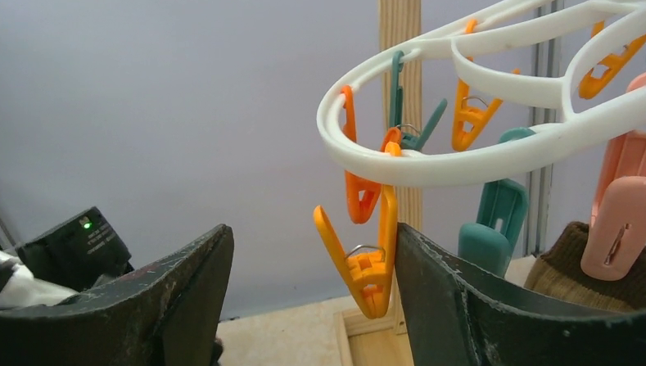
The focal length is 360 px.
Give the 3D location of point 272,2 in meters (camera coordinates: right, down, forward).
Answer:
(-0.079, -0.281, 0.546)

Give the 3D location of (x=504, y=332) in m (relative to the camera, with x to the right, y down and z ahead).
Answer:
(0.032, 0.026, 0.062)

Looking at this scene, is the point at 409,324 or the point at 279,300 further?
the point at 279,300

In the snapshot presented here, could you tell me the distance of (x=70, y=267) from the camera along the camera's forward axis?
0.267 metres

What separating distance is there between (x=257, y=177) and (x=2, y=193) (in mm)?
460

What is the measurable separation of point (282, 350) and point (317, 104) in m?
0.428

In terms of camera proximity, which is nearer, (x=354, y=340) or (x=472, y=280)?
(x=472, y=280)

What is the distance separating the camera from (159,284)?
8.3 centimetres

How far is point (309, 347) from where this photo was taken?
0.605 metres

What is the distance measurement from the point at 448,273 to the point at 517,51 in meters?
0.648

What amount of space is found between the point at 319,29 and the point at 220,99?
0.201m

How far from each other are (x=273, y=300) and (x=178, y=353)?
2.332ft

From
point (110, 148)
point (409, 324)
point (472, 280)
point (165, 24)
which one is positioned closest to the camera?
point (472, 280)

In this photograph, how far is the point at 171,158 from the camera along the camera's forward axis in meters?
0.631

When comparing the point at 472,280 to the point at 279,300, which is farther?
the point at 279,300

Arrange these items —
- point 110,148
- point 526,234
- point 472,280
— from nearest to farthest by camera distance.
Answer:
point 472,280 → point 110,148 → point 526,234

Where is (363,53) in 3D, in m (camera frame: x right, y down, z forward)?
(0.068, -0.214, 0.584)

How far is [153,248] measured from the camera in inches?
27.55

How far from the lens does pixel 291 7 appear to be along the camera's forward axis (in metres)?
0.551

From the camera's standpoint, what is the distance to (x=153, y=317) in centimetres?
7.6

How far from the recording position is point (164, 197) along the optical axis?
659 millimetres

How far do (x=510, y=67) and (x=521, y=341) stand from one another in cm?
67.1

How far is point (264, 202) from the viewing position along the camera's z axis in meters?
0.676
